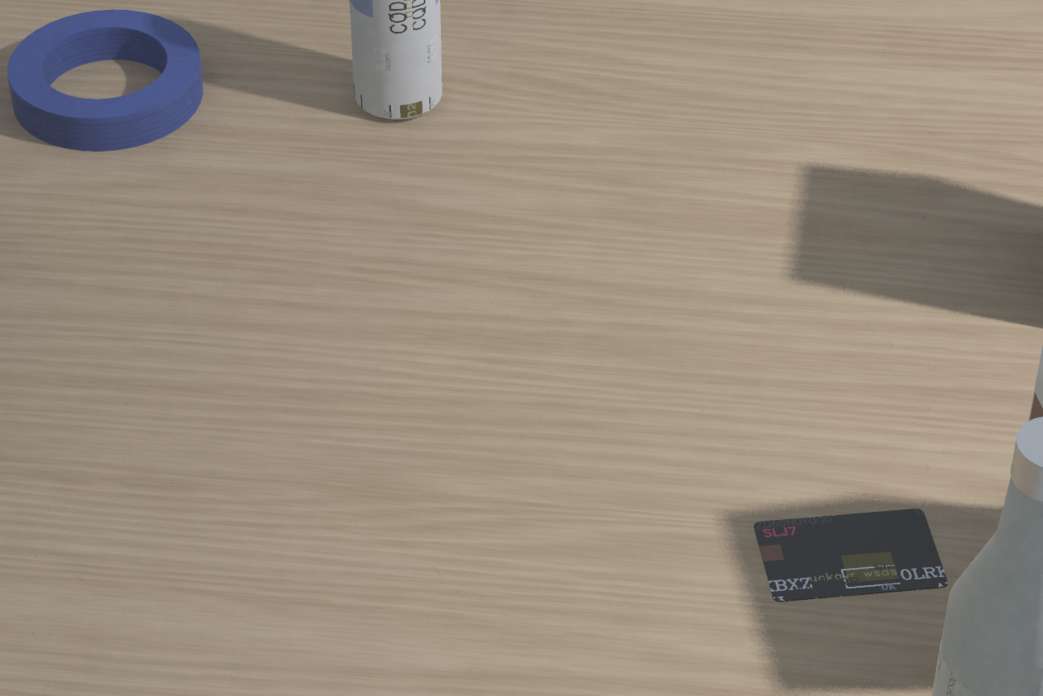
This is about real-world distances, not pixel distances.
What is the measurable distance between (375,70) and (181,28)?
138 millimetres

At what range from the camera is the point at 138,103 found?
1.451 metres

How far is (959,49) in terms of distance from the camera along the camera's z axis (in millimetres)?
1539

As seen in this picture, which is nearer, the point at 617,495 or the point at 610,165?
the point at 617,495

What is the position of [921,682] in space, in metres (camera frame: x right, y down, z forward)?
(0.186, 0.155, 1.145)

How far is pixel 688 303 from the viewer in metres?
1.351

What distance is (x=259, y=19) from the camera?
1.562m

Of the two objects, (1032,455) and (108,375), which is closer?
(1032,455)

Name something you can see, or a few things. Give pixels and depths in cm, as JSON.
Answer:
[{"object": "card", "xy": [849, 555], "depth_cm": 120.6}]

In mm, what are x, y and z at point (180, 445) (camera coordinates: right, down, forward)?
(-175, 50, 1265)

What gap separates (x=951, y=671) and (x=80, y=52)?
752mm

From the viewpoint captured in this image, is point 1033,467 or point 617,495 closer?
point 1033,467

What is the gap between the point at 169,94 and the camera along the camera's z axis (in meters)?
1.458

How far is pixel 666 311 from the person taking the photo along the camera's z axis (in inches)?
53.00

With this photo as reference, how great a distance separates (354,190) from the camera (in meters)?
1.428

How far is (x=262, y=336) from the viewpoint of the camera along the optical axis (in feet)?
4.362

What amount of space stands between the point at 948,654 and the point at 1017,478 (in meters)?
0.098

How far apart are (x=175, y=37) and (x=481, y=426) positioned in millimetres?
375
